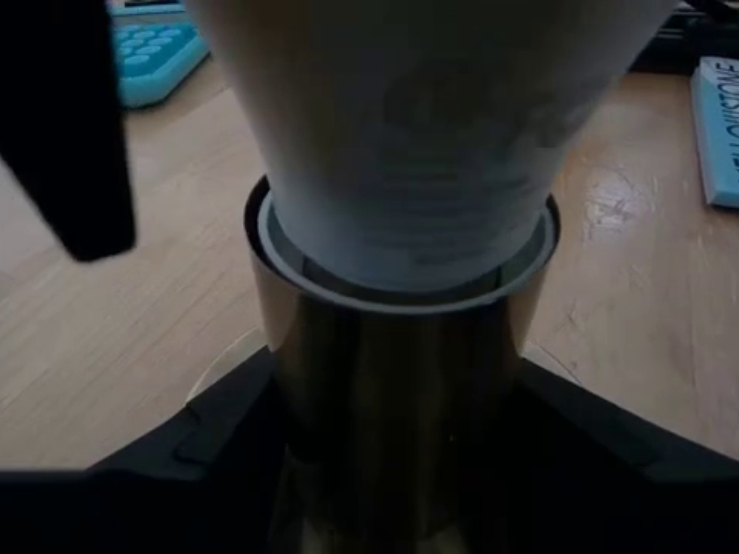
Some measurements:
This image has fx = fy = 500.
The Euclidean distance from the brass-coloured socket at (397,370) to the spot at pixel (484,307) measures 1.4 centimetres.
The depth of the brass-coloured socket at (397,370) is 6.5 centimetres.
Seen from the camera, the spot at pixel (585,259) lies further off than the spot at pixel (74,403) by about 3.9 centimetres.
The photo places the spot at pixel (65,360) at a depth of 14.2 centimetres.
